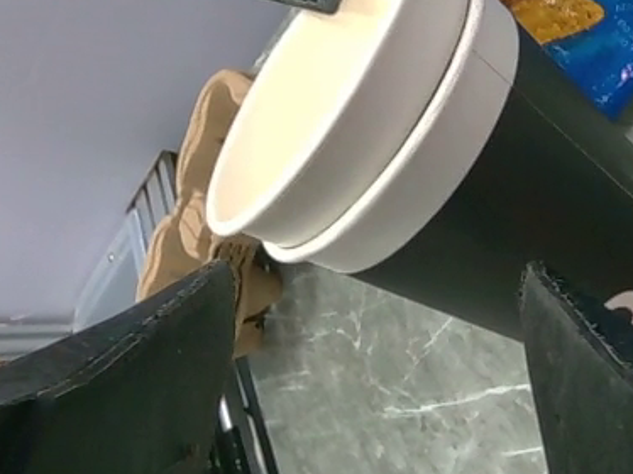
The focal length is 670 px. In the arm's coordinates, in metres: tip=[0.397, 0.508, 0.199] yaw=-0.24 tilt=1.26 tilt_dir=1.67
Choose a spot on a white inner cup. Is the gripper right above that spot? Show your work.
White inner cup: at (291, 173)
Where the gripper would land: (415, 277)
Gap right in the image: about 0.005 m (measured parallel to the ground, though from here the point appears left of the landing spot)
Gap up in the image: about 0.017 m
Image right, in the arm's axes = (cos(yaw), sin(yaw)) = (cos(-0.24), sin(-0.24)) = (0.971, -0.238)
Image up, in the arm's axes = (-sin(yaw), cos(yaw)) = (0.238, 0.971)
Move = gap right * image right + gap up * image up = 0.005 * (0.971, -0.238) + 0.017 * (0.238, 0.971) = (0.009, 0.015) m
New position = tip + move = (0.397, 0.508) + (0.009, 0.015) = (0.406, 0.523) m
Length of the move = sqrt(0.009^2 + 0.015^2) = 0.017 m
Lined up (within 0.02 m)? 0.017 < 0.02, so yes
